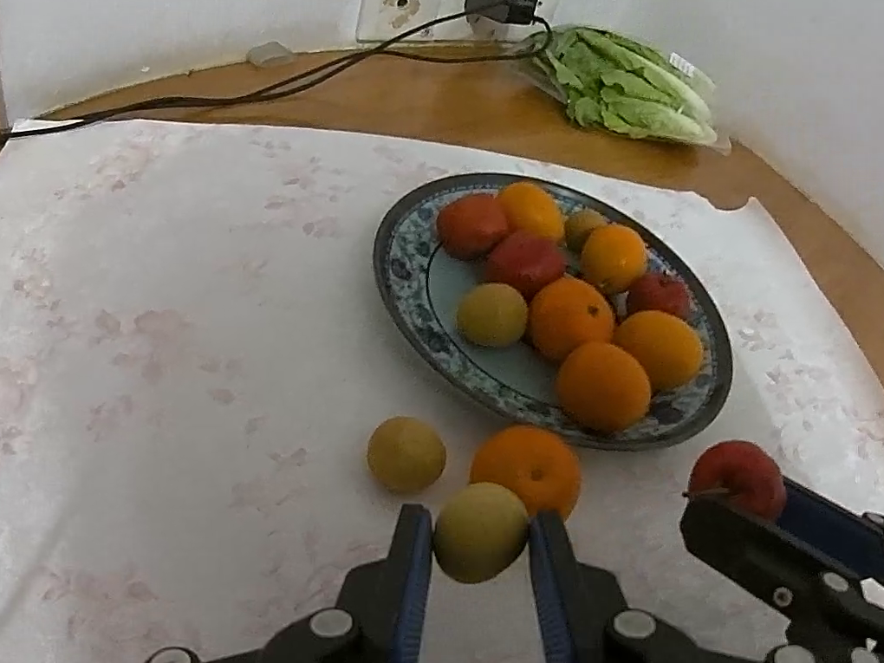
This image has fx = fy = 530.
To fit around the small yellow-green fruit @ (494, 312), the fingers should spread 0.03 m.
From where the picture was taken, the cloth @ (99, 421) is about 0.15 m away.
Of the bagged lettuce @ (609, 81) and the round yellow-green fruit @ (479, 530), nearest the camera position is the round yellow-green fruit.
The range from the camera to the small yellow-green fruit @ (494, 312) is 0.20 m.
